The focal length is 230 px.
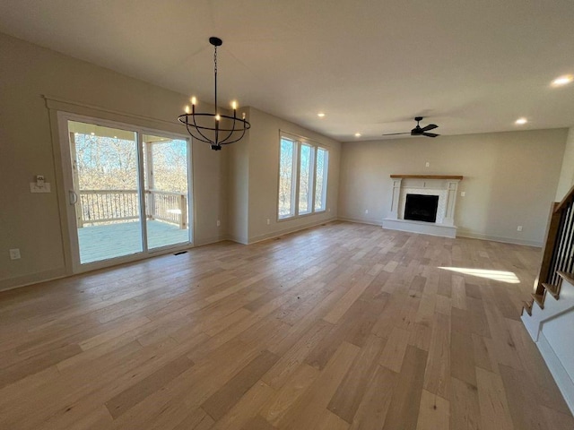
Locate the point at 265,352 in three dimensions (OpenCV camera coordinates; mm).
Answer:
(-173, 1086, 1851)

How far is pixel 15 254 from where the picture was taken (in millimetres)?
2668

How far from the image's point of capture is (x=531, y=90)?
3156mm

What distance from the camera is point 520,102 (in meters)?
3.63

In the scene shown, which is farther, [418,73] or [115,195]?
[115,195]

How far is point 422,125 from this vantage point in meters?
5.32

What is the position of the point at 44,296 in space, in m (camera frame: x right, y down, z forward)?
(-2.63, 0.88, 2.54)

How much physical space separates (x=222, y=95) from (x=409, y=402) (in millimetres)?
4414

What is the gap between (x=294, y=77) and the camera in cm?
313

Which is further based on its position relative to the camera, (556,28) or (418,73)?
(418,73)

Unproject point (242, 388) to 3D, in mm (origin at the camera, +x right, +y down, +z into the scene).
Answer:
(-289, 1129, 1526)

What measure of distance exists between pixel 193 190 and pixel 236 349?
128 inches

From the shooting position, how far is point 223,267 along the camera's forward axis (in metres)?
3.56

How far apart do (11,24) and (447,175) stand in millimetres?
8125

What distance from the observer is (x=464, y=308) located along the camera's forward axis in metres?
2.61

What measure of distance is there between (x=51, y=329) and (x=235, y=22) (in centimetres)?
312

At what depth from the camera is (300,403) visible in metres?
1.43

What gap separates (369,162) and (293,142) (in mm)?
2951

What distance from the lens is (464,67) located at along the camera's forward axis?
8.72ft

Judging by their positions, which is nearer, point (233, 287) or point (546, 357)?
point (546, 357)

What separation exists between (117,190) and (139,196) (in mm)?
438

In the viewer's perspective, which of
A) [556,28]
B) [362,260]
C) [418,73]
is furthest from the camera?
[362,260]

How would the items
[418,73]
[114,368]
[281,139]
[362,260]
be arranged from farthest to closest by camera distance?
[281,139]
[362,260]
[418,73]
[114,368]
